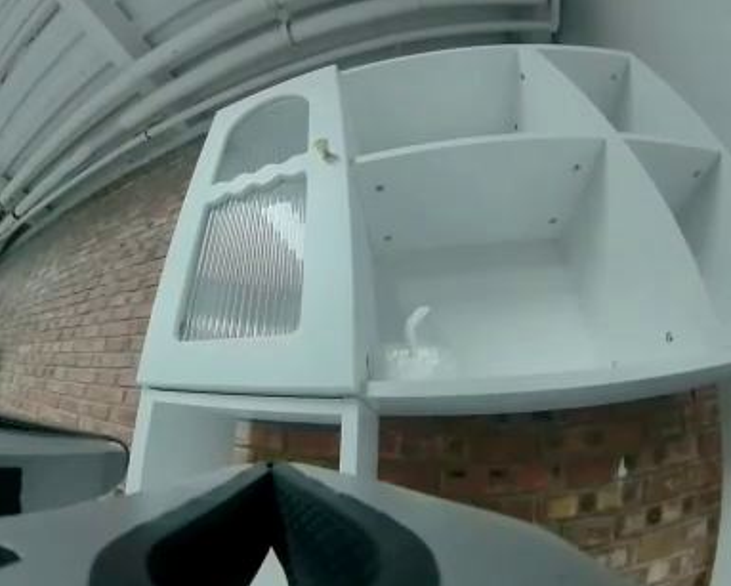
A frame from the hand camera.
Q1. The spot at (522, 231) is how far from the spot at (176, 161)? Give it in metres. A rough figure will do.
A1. Approximately 1.35 m

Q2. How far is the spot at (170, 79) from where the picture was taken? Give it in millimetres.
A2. Approximately 1079 mm

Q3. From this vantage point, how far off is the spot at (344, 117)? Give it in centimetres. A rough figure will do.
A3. Approximately 45 cm

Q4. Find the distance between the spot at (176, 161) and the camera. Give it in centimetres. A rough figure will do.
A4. Approximately 110 cm

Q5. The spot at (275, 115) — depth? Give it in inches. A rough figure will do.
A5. Approximately 20 in

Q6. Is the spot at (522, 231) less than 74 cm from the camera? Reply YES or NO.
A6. YES

